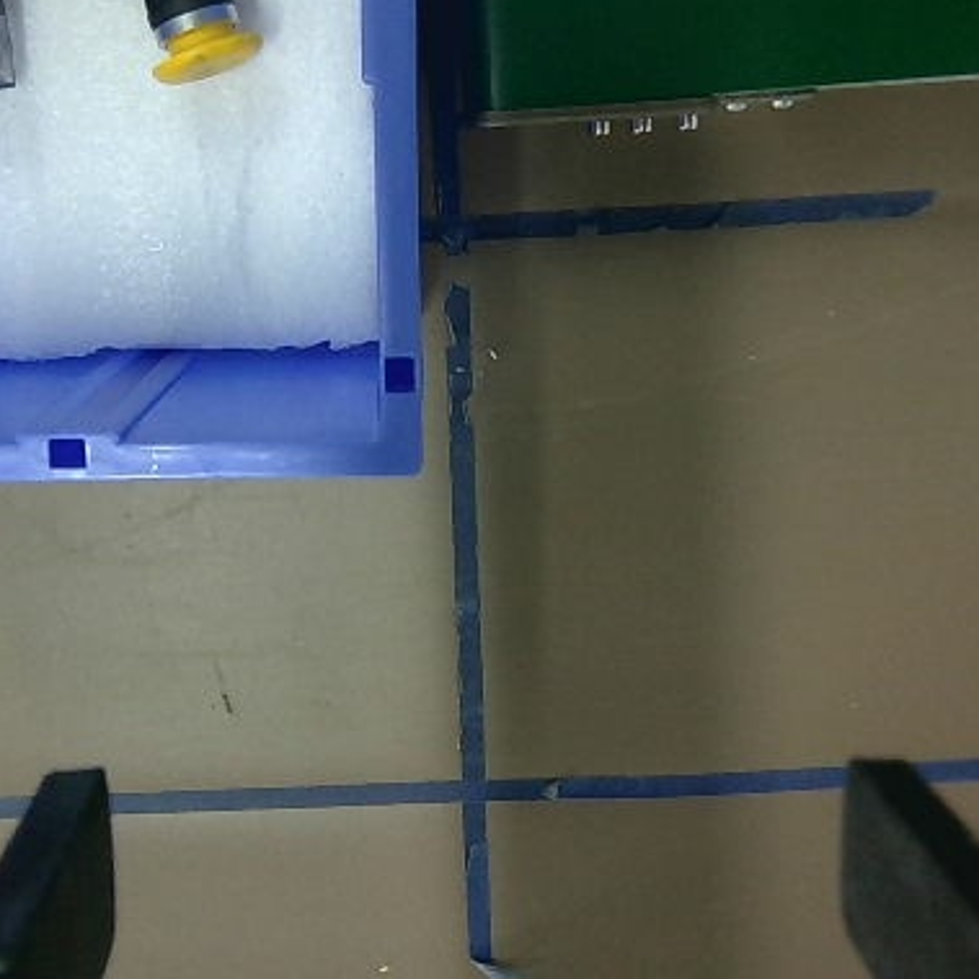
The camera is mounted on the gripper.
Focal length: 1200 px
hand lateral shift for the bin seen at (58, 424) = 10.3 cm left.
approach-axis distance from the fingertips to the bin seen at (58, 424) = 18.2 cm.
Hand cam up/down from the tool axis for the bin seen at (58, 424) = Up.
